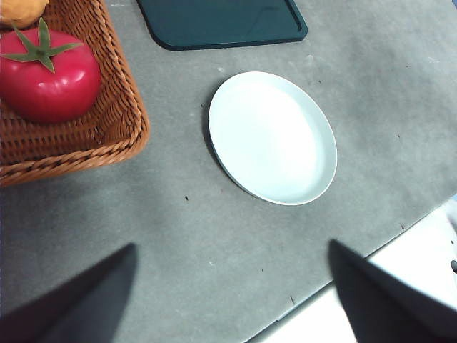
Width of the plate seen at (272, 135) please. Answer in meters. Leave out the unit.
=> 0.187
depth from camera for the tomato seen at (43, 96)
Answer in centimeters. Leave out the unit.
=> 25.2
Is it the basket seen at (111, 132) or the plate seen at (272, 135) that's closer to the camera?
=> basket
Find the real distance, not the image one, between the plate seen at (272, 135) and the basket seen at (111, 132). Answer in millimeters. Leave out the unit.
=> 204
